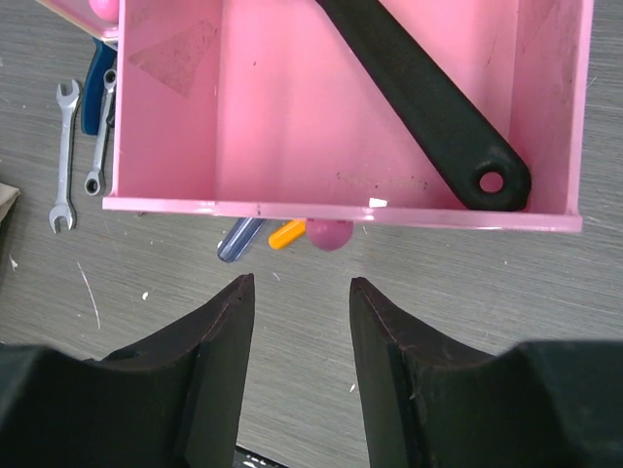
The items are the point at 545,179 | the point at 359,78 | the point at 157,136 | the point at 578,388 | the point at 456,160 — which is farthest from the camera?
the point at 359,78

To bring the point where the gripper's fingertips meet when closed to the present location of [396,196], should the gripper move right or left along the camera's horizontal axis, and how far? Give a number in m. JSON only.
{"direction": "right", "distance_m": 0.044}

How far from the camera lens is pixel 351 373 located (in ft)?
1.145

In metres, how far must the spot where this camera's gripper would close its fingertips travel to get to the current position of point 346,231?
0.027

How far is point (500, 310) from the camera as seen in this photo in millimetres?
316

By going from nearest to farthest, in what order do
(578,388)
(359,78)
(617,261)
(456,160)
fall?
1. (578,388)
2. (456,160)
3. (359,78)
4. (617,261)

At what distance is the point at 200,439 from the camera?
0.075 meters

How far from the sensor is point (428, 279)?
331 millimetres

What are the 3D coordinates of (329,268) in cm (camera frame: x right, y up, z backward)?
(2.1, -2.8, -35.4)

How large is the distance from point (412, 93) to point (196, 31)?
0.107 meters

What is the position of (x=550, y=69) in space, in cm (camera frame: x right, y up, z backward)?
(7.6, 5.2, -11.8)

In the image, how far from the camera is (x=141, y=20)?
0.479 feet

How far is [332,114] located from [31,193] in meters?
0.429

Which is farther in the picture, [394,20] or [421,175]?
[421,175]

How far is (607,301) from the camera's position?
11.62 inches

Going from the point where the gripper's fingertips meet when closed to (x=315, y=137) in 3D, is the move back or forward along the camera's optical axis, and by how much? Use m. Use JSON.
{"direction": "forward", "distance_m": 0.039}

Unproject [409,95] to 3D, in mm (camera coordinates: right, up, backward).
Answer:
(40, 55, -146)

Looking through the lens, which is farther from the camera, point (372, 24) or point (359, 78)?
point (359, 78)

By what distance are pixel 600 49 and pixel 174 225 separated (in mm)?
403

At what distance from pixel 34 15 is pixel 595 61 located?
0.579m

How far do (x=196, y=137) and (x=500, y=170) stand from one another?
0.445 ft

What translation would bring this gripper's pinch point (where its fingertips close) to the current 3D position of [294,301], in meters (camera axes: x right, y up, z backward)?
(-0.009, -0.042, -0.214)

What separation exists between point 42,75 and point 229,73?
0.377 metres

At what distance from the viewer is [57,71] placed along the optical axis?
43.7 centimetres

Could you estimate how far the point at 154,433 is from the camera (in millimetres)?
59

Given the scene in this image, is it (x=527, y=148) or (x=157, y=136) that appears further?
(x=157, y=136)

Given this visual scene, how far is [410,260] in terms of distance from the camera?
33.5 cm
